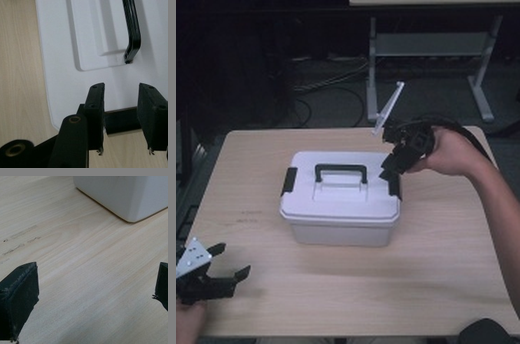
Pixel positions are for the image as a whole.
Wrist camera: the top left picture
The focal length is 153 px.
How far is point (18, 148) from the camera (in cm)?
5.8
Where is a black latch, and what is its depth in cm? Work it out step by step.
Position in the image: (121, 121)
Edges: (119, 109), (123, 132)
Span in pixels = √((123 - 119)² + (132 - 109)²) = 23 px
Actual span ≈ 2.3 cm
Depth = focal length × actual span / span in pixels = 153 × 2.3 / 23 = 15.3 cm
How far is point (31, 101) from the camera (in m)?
0.299
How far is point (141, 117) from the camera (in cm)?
9.5
